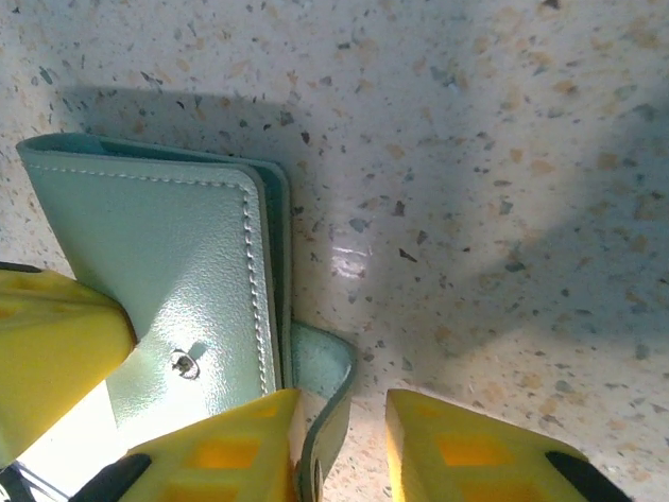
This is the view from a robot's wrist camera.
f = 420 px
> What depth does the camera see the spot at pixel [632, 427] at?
7.9 cm
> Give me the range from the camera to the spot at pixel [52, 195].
10.6 cm
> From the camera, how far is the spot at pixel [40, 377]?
9.9 cm
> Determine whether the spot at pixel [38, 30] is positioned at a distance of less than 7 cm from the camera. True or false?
False
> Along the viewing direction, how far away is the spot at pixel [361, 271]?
9.3 cm
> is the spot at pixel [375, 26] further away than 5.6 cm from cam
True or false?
True
